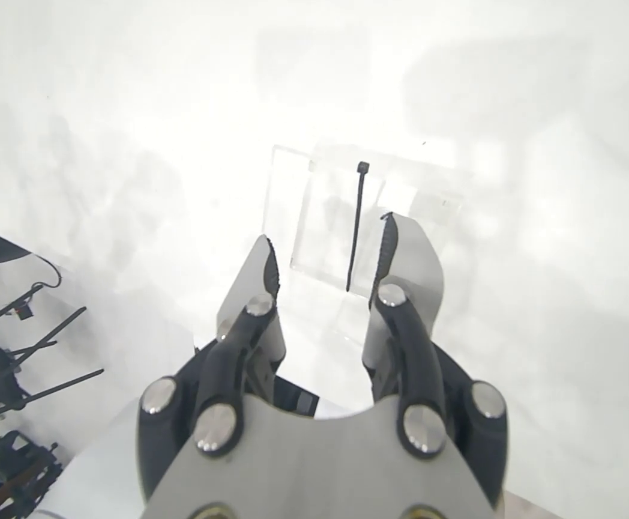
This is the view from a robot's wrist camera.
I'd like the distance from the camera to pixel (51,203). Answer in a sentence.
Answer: The distance between the lens and pixel (51,203) is 31.1 centimeters.
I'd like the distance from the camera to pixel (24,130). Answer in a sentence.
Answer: The distance between the lens and pixel (24,130) is 28.6 centimeters.
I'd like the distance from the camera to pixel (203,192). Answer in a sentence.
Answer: The distance between the lens and pixel (203,192) is 21.7 centimeters.
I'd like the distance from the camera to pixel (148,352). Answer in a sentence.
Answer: The distance between the lens and pixel (148,352) is 175.1 centimeters.
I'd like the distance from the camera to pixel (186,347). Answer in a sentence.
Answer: The distance between the lens and pixel (186,347) is 156.2 centimeters.
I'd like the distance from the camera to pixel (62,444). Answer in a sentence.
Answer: The distance between the lens and pixel (62,444) is 338.8 centimeters.
